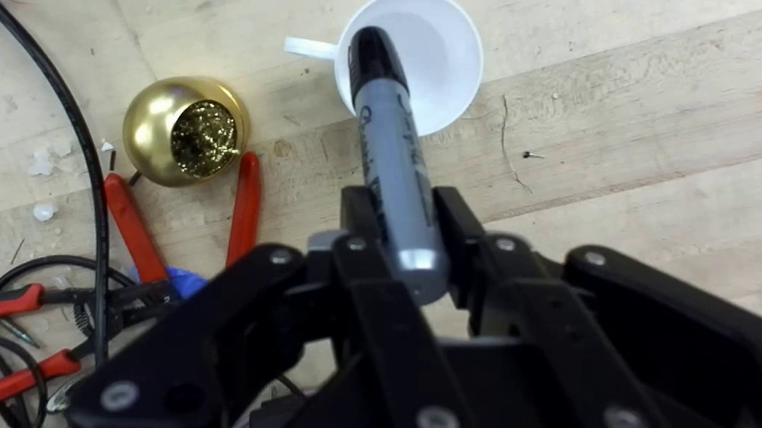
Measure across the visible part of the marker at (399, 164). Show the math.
Actual span: about 1.9 cm
Edges: (363, 173), (422, 159)
Span in pixels = sqrt((422 - 363)^2 + (173 - 159)^2) = 61 px
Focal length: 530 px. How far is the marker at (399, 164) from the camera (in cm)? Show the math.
Distance from the camera = focal length * actual span / span in pixels = 530 * 1.9 / 61 = 16.5 cm
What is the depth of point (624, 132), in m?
0.342
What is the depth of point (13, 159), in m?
0.373
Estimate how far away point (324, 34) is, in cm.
34.2
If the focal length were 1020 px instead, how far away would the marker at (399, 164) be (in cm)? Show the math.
Distance from the camera = focal length * actual span / span in pixels = 1020 * 1.9 / 61 = 31.8 cm
